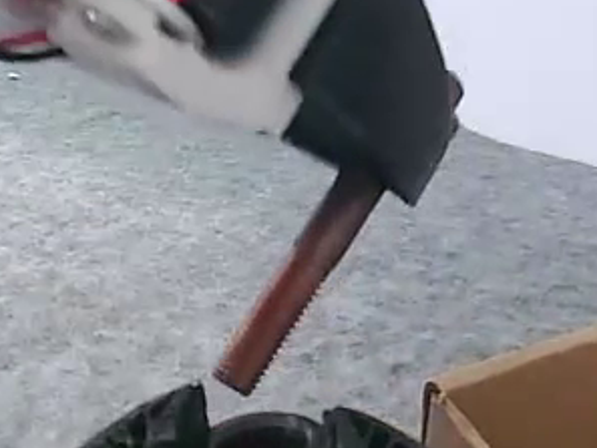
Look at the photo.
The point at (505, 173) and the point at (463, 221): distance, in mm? Straight-line distance, the point at (505, 173) to the point at (463, 221): 64 mm.
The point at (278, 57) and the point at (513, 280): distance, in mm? Straight-line distance, the point at (278, 57) to the point at (513, 280): 242 mm.
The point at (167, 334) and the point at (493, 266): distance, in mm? Straight-line distance, the point at (167, 334) to the point at (493, 266): 131 mm.
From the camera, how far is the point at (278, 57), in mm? The distance from the camera to the point at (278, 57) comes out to 121 mm.
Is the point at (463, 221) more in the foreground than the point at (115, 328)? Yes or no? no
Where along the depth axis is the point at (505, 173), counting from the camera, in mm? Along the camera's viewing axis, the point at (505, 173) is 442 mm out.
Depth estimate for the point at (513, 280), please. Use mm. The distance from the camera to the point at (513, 280) comes out to 343 mm.
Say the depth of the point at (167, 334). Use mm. From where the picture was taken, the point at (167, 334) is about 308 mm away.
